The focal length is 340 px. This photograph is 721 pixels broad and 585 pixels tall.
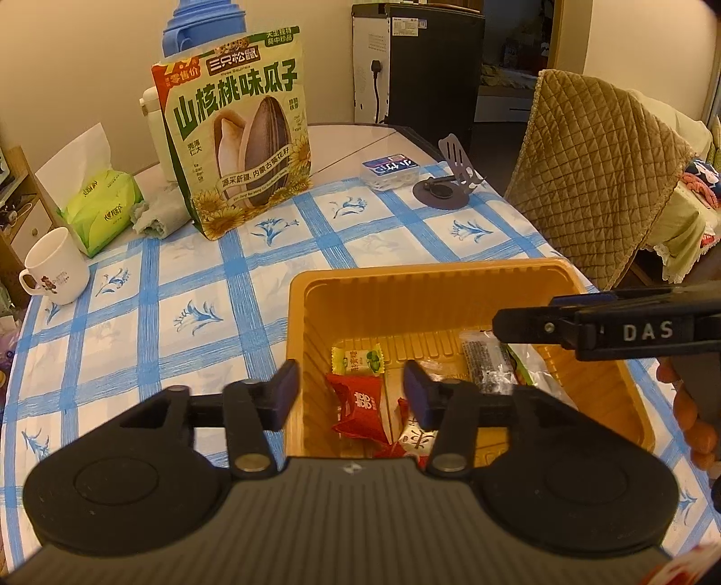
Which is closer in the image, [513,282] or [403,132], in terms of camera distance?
[513,282]

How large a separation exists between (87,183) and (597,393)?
711mm

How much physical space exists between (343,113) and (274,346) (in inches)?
40.59

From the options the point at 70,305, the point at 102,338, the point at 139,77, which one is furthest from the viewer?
the point at 139,77

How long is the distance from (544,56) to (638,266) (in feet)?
10.737

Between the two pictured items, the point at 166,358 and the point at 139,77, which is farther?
the point at 139,77

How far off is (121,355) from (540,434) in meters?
0.382

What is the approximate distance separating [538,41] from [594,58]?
2.785 m

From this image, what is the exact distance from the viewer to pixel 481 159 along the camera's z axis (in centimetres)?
229.1

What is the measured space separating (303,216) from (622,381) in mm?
424

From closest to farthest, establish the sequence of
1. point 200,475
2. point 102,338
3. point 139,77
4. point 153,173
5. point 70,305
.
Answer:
point 200,475
point 102,338
point 70,305
point 153,173
point 139,77

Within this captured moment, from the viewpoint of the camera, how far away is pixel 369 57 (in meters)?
0.820

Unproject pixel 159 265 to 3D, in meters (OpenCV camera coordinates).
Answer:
(-0.256, -0.025, 0.397)

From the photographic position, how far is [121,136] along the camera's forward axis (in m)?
0.836

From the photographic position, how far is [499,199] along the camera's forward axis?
0.486 metres

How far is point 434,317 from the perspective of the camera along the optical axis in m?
0.311

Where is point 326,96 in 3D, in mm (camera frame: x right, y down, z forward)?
(-88, -646, 1024)

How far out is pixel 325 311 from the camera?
292mm

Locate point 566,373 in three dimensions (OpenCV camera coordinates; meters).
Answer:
(0.208, 0.086, 0.269)

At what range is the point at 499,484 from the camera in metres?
0.050

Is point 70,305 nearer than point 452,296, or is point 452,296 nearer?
point 452,296

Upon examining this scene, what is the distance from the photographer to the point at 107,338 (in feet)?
1.032

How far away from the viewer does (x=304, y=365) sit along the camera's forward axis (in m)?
0.229
